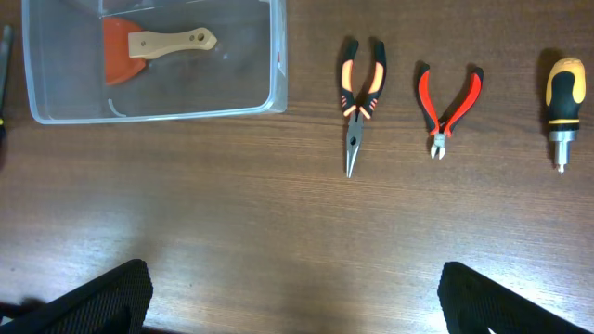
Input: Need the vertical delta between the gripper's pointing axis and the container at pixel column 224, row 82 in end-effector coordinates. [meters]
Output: up: 0.004 metres
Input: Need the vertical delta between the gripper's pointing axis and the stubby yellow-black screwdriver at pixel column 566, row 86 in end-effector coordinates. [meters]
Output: up: 0.018 metres
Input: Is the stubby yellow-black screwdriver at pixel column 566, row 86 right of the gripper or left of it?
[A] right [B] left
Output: [A]
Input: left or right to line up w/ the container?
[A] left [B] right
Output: [A]
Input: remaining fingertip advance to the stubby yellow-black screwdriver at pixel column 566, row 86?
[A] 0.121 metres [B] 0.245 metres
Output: [B]
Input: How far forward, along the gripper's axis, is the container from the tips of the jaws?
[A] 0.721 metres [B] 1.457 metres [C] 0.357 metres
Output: [C]
